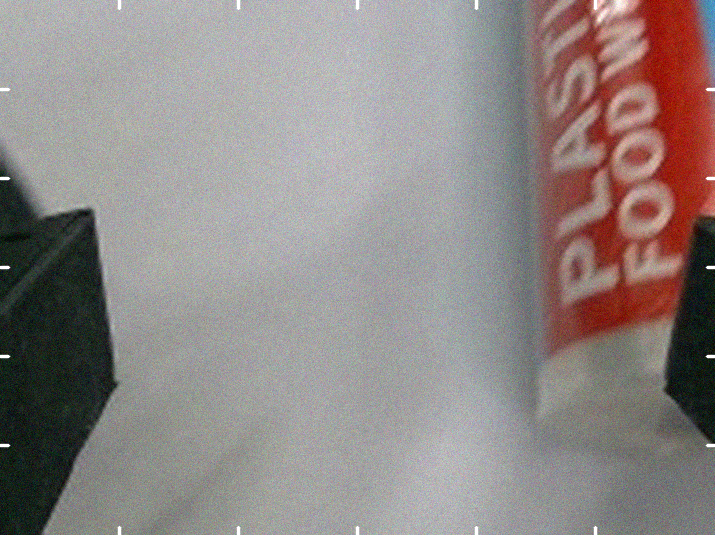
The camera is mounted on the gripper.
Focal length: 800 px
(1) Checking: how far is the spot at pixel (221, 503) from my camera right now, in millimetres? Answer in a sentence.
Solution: The range from the camera to the spot at pixel (221, 503) is 159 mm.
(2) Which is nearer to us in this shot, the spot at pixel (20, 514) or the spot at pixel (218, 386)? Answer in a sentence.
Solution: Between the spot at pixel (20, 514) and the spot at pixel (218, 386), the one more in the foreground is the spot at pixel (20, 514).
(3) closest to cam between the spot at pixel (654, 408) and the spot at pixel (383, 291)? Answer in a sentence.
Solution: Of the spot at pixel (654, 408) and the spot at pixel (383, 291), the lower depth value goes to the spot at pixel (654, 408).
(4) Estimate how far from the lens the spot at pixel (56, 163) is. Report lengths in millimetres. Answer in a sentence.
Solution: From where the picture was taken, the spot at pixel (56, 163) is about 181 mm away.
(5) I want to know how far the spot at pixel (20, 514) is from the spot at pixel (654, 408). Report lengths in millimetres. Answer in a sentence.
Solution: Taking depth into account, the spot at pixel (20, 514) and the spot at pixel (654, 408) are 114 mm apart.
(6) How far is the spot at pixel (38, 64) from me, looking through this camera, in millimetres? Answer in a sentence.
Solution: Looking through the camera, the spot at pixel (38, 64) is about 190 mm away.
